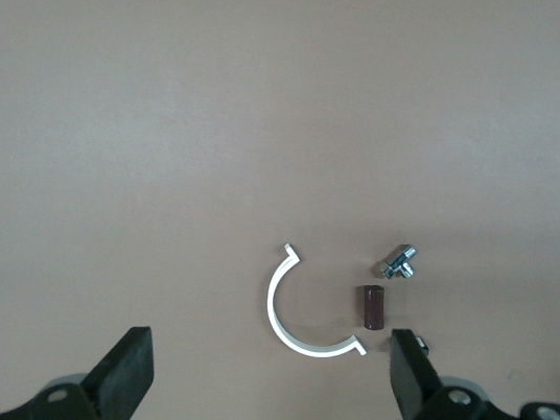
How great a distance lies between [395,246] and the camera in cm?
61.0

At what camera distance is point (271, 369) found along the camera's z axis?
62.4cm

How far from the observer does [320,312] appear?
0.618 meters

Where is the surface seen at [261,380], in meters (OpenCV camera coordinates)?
(-0.027, 0.261, 0.626)

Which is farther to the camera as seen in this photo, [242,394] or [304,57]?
[242,394]

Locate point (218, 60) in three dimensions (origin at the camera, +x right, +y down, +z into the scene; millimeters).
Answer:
(-89, -219, 587)

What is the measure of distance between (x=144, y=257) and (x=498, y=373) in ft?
1.894

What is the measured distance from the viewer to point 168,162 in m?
0.599

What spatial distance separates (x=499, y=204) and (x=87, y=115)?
0.631 m

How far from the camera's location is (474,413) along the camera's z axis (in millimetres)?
98

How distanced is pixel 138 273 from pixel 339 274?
0.299 metres

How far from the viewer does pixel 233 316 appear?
61.7 centimetres

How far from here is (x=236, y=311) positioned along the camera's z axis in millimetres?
617

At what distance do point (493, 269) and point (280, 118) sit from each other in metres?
0.401

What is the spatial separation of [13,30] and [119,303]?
421 mm

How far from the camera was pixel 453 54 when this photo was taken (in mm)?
587

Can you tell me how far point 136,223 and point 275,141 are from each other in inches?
9.35

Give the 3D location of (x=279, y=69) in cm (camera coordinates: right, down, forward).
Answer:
(0.0, -20.6, 58.8)

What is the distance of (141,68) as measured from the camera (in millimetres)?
587
